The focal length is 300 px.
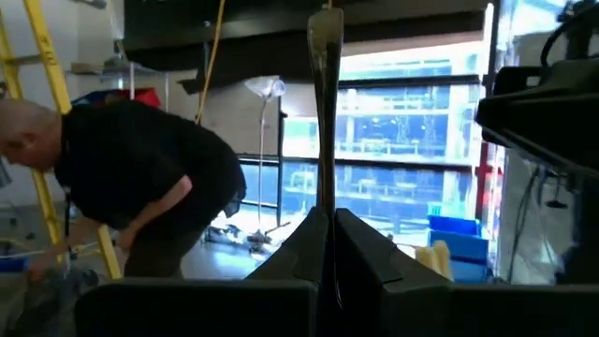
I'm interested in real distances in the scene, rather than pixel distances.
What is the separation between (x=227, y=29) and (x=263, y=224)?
6.925 feet

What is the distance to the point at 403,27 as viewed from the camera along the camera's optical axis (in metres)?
2.604

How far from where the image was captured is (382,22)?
8.714ft

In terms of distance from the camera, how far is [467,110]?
8.873 ft

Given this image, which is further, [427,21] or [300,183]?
[300,183]

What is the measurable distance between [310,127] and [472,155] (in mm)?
1534

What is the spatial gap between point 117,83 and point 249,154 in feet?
5.657

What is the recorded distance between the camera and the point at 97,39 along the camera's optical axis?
3786 mm

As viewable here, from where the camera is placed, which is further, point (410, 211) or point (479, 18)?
point (410, 211)

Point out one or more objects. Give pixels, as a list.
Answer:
- person (141, 188)
- slim dark metal utensil (325, 112)

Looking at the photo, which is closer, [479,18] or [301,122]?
[479,18]

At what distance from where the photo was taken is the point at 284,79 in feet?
10.096

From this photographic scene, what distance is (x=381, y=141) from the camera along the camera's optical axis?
296.0cm

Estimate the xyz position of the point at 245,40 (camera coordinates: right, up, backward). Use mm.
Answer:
(-595, 1375, -3178)

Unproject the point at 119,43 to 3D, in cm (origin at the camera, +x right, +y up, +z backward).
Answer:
(-229.0, 160.0, -375.6)

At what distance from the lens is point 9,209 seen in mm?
2838

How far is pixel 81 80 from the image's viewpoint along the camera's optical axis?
358.1 cm

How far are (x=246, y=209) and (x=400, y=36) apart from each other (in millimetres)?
2307
